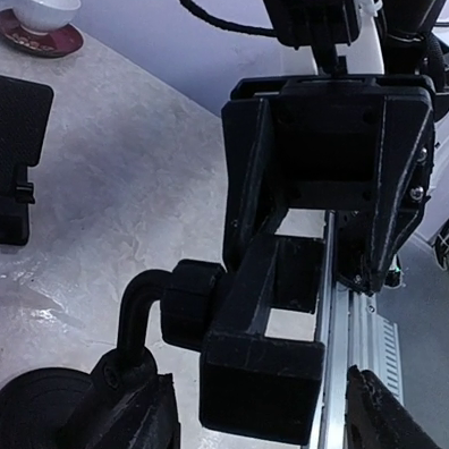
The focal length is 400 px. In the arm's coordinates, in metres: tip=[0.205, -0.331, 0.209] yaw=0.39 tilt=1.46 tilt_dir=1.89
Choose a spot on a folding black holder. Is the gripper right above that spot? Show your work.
Folding black holder: at (8, 111)
Where the gripper would land: below the image
Offset right in the image ≈ -0.164 m
Offset up in the image ≈ 0.205 m
Image right, in the arm's axes = (cos(yaw), sin(yaw)) = (cos(0.39), sin(0.39)) = (0.925, 0.380)
Image up, in the arm's axes = (-sin(yaw), cos(yaw)) = (-0.380, 0.925)
Move = offset right × image right + offset up × image up = -0.164 × (0.925, 0.380) + 0.205 × (-0.380, 0.925) = (-0.230, 0.127) m
Target = tip + move = (0.205, -0.331) + (-0.230, 0.127) = (-0.025, -0.204) m
Length of the move = √((-0.230)² + 0.127²) = 0.263 m
Lined up (within 0.02 m)? 0.263 ≥ 0.02, so no
